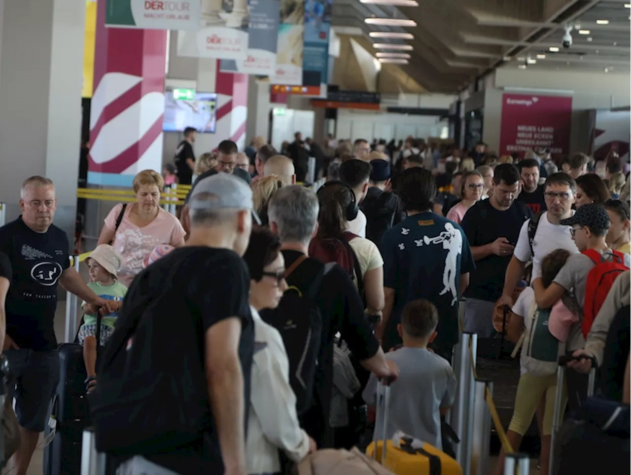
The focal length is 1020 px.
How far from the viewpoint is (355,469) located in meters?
3.32

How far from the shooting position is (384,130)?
66.2 meters

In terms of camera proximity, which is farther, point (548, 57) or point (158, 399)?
point (548, 57)

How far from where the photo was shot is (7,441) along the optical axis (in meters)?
4.31

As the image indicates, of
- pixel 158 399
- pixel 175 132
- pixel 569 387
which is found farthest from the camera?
pixel 175 132

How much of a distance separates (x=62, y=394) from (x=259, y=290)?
2.66 m

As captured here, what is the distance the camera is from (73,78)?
12055 millimetres

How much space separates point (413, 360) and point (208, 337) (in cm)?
199

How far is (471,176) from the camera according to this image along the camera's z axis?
27.7 ft

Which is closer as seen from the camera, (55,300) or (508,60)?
(55,300)

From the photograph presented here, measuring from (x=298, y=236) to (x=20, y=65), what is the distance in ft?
28.3

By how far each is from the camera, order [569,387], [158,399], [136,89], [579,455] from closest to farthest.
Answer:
1. [158,399]
2. [579,455]
3. [569,387]
4. [136,89]

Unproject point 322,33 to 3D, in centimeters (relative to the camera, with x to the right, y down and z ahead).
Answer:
(19, -597, 2970)

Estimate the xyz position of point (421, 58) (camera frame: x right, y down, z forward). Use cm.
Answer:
(416, -699, 3975)

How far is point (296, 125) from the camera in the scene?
160 ft

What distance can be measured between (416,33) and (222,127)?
714 centimetres

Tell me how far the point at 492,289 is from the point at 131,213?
2.63 meters

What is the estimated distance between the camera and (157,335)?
2.93 m

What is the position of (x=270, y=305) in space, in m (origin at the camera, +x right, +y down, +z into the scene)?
(-0.15, 0.23, 3.43)

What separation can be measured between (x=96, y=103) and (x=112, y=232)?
805cm

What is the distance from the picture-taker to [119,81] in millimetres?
14625

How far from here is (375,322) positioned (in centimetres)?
544

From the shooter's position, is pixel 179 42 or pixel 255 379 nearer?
pixel 255 379
